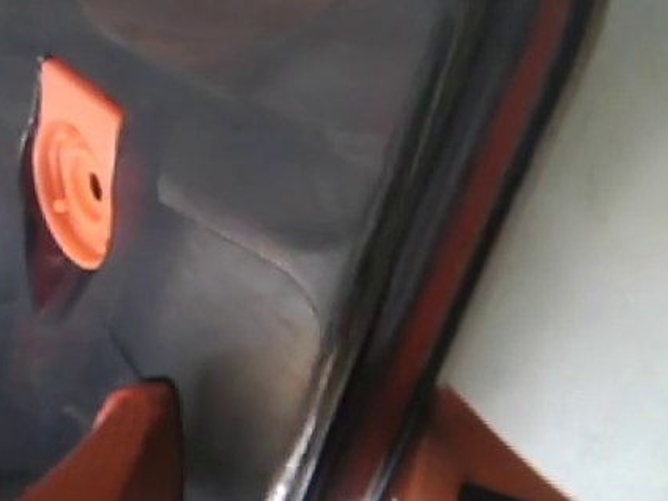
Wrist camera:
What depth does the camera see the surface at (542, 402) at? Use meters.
About 0.187 meters
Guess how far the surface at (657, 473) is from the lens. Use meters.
About 0.177 meters
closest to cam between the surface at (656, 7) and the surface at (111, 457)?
The surface at (111, 457)
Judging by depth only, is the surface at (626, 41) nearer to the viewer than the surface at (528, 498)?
Nope
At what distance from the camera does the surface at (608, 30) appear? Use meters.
About 0.163 meters
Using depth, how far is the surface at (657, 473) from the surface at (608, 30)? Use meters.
About 0.096 meters
